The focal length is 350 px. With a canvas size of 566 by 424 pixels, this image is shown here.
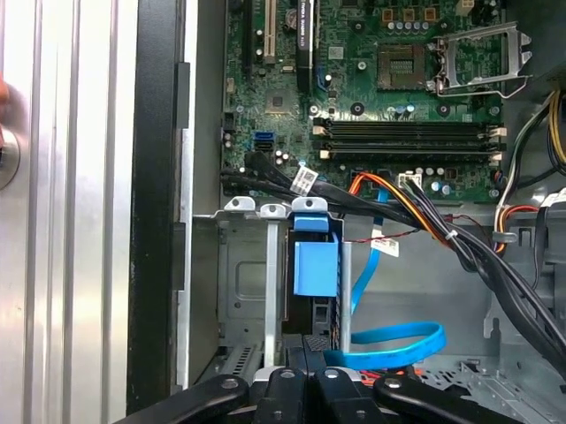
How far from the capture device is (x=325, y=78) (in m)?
0.306

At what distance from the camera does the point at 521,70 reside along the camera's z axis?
284mm

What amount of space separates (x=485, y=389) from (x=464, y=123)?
0.217m

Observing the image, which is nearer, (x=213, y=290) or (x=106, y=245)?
(x=213, y=290)

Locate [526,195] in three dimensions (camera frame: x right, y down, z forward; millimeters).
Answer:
(218, -18, 307)

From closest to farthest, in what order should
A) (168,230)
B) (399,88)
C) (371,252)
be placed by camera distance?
(168,230)
(371,252)
(399,88)

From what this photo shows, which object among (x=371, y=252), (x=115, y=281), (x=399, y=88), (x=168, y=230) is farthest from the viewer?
(x=115, y=281)

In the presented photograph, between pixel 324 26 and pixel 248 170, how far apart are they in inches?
6.02

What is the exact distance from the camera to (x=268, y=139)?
0.307 metres

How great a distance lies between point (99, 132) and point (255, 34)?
0.590 feet

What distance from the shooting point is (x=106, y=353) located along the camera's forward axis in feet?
1.122

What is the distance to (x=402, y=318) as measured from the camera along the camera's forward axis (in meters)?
0.322

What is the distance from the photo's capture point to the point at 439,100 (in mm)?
306

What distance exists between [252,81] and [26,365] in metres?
0.354

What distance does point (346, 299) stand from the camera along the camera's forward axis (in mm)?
180

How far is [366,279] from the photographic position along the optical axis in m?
0.255

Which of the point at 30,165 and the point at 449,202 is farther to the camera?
the point at 30,165

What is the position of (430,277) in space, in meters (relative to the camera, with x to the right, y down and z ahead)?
(0.138, 0.057, 0.322)

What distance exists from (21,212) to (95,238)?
83 millimetres

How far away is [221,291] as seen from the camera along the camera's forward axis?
32.8cm

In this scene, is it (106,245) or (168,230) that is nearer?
(168,230)

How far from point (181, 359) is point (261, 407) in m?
0.085

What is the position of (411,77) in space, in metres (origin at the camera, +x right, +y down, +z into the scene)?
(0.115, -0.122, 0.307)
